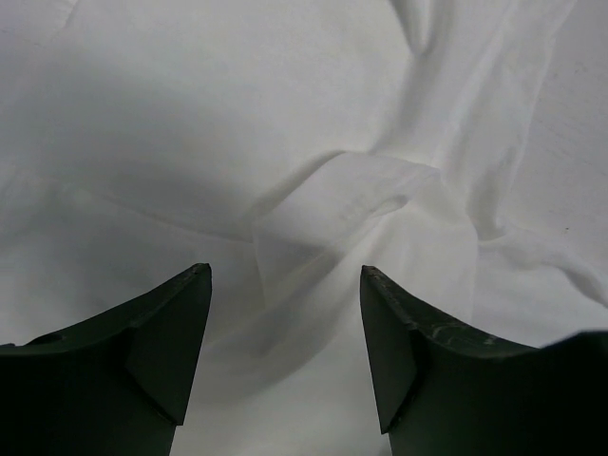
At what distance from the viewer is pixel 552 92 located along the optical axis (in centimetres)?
19.9

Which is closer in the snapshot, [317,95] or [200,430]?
[317,95]

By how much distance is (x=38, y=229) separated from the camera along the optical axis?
147 mm

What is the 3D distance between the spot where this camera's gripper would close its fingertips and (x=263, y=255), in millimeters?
33

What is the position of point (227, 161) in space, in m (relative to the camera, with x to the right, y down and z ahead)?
(-0.030, -0.030, 0.160)

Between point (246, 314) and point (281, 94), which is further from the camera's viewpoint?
point (246, 314)

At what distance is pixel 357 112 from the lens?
169 mm

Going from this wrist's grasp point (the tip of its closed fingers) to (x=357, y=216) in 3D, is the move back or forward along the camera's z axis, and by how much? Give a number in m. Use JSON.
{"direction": "forward", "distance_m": 0.035}

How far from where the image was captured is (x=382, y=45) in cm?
16.2

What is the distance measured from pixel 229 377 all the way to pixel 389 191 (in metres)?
0.129

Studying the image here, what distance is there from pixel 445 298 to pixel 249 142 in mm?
148

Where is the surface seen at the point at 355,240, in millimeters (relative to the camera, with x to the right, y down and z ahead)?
(30, 5, 191)

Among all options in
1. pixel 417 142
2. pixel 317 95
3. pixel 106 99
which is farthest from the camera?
pixel 417 142

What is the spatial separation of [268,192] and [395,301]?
0.088 meters

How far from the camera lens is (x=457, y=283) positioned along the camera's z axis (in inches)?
8.76

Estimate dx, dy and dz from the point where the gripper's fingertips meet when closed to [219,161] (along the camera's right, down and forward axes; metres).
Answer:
(-0.027, -0.046, 0.009)

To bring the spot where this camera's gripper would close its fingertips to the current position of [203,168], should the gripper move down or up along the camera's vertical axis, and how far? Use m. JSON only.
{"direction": "up", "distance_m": 0.043}

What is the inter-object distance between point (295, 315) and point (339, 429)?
95 millimetres

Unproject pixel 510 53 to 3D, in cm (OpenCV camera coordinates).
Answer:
(10.6, -8.8, 18.3)

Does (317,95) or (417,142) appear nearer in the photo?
(317,95)

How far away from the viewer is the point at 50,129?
0.136 m

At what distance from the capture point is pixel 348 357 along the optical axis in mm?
214

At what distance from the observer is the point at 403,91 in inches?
6.79

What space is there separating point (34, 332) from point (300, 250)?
12.3cm

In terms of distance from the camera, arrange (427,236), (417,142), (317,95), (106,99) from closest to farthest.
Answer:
(106,99) < (317,95) < (417,142) < (427,236)

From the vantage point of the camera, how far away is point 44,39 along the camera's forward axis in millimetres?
126

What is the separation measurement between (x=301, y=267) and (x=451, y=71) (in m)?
0.119
